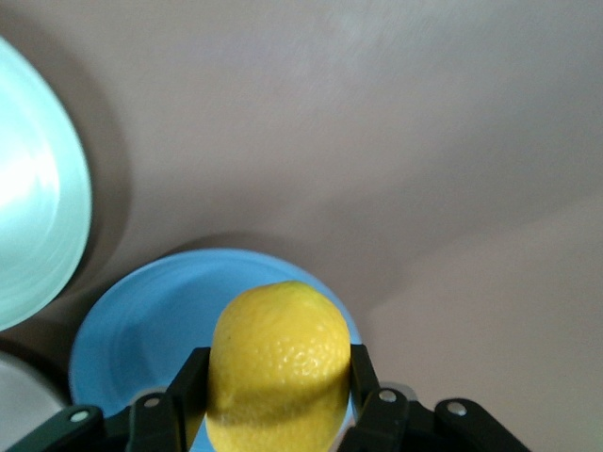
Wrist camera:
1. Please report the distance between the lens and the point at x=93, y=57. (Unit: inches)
8.3
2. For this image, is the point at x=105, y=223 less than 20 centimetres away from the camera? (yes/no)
no
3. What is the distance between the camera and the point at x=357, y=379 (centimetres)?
12.8
